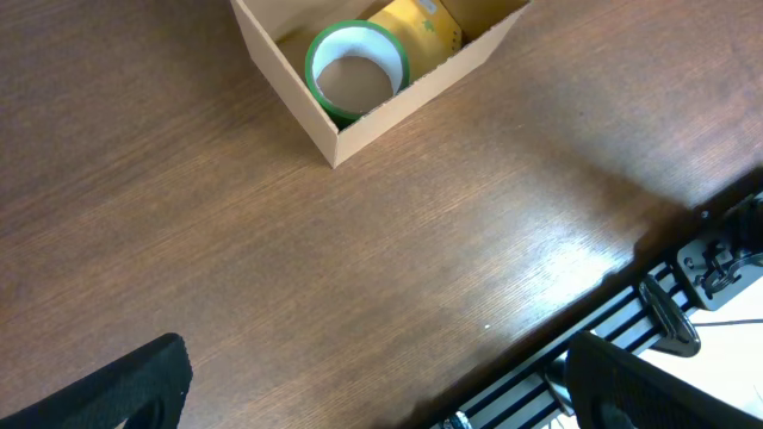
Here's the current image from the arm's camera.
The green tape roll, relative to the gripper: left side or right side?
left

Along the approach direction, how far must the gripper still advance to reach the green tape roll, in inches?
12.3 inches

